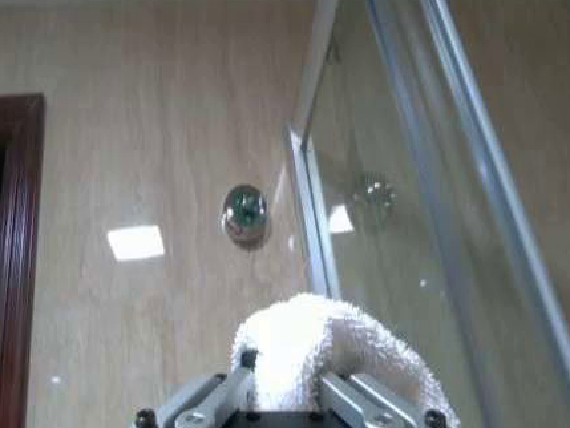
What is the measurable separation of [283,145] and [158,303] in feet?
1.15

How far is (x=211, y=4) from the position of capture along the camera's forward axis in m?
1.03

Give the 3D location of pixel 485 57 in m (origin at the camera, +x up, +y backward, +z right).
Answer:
(0.291, -1.127, 0.496)

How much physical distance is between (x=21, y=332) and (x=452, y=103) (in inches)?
27.36

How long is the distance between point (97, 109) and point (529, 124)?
97.6 centimetres

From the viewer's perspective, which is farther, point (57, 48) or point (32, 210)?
point (57, 48)

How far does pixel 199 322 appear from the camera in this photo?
75.6cm

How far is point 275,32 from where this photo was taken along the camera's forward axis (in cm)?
102.3

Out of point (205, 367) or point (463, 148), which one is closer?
point (463, 148)

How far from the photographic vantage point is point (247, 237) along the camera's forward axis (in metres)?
0.81

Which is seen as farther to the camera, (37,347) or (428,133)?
(37,347)

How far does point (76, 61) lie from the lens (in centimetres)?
92.7

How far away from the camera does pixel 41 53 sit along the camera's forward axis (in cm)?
92.4

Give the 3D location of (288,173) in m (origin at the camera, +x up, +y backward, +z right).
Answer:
(0.061, -0.886, 0.007)

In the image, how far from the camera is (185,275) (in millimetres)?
782

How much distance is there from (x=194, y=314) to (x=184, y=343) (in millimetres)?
43

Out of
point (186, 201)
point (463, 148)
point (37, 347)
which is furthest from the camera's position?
point (186, 201)

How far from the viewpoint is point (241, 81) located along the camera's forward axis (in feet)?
3.14

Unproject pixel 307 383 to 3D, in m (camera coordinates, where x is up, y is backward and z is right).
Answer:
(-0.048, -0.165, 0.008)

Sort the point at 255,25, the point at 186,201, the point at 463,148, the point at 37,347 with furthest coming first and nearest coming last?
the point at 255,25 > the point at 186,201 > the point at 37,347 > the point at 463,148

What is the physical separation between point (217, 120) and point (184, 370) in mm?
393

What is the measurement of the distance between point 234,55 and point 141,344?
0.52 m

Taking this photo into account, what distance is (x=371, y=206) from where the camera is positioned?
684 millimetres
